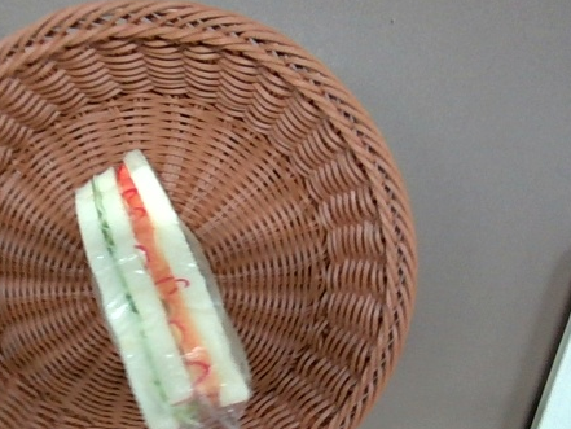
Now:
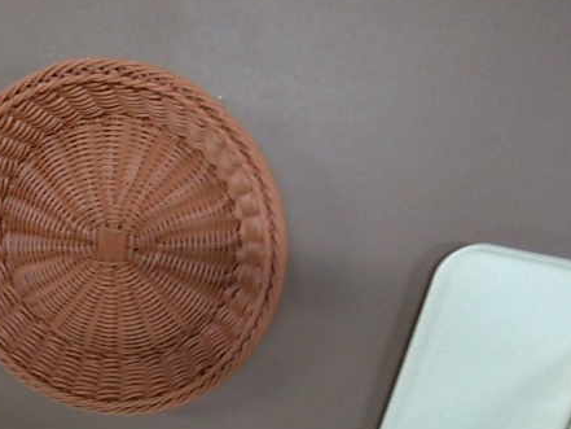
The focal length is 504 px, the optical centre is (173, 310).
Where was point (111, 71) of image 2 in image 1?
[143, 20]
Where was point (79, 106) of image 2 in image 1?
[86, 84]
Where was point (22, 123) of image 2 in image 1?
[1, 115]
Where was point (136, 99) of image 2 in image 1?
[176, 64]
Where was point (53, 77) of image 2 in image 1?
[50, 36]
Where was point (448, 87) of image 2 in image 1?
out of view
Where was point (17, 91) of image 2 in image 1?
out of view
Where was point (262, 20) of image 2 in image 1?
out of view
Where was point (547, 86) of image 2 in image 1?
out of view
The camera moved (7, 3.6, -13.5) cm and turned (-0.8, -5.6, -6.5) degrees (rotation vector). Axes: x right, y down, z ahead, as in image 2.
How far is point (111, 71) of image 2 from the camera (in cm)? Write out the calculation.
Same point in image 1: (143, 20)
Lens distortion: small
With the camera's turn undone = (143, 20) rotated by (0.8, 5.6, 6.5) degrees = (226, 11)
Shift in x = 226 - 111 = 115 px
Pixels from centre = 226 - 173 = 53 px
Depth = (focal length * move right - pixels from centre * move ahead) / shift = (504 * 7 - 53 * (-13.5)) / 115 = (3528 - (-715.5)) / 115 = 4243.5 / 115 = 36.9 cm
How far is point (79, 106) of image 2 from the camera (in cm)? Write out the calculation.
Same point in image 1: (86, 84)
Lens distortion: small
With the camera's turn undone = (86, 84) rotated by (0.8, 5.6, 6.5) degrees = (162, 72)
Shift in x = 162 - 79 = 83 px
Pixels from centre = 162 - 173 = -11 px
Depth = (focal length * move right - pixels from centre * move ahead) / shift = (504 * 7 - (-11) * (-13.5)) / 83 = (3528 - 148.5) / 83 = 3379.5 / 83 = 40.7 cm
